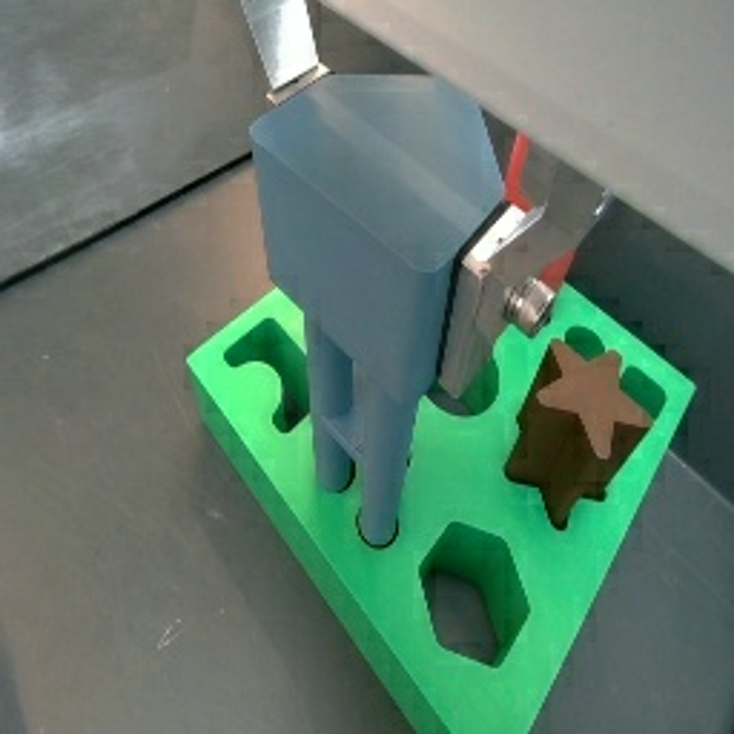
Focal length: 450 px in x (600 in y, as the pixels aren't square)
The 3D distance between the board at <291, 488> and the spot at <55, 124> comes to 32.8 cm.
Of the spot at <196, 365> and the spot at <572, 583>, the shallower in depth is the spot at <572, 583>.
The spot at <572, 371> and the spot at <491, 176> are 12.5 cm apart.
